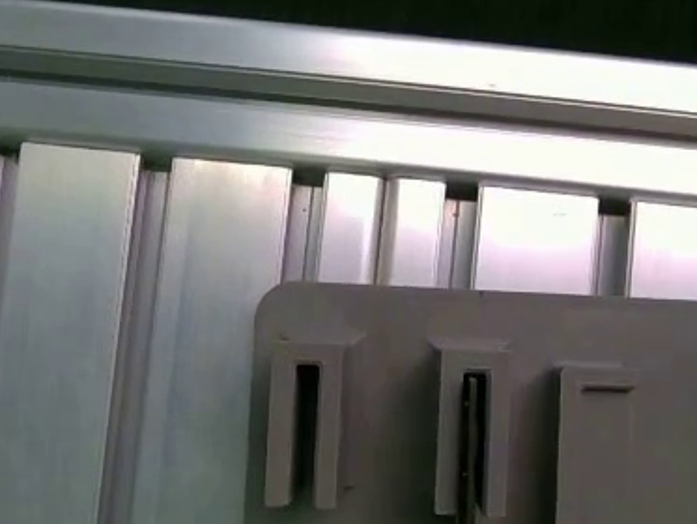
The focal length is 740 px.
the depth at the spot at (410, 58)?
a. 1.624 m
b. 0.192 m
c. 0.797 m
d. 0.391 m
b
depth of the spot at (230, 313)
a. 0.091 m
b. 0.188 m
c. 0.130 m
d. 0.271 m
b
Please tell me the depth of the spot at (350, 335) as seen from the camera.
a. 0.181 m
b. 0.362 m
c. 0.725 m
a
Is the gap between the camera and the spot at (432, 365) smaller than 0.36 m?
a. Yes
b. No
a
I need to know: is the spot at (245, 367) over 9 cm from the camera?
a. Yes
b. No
a
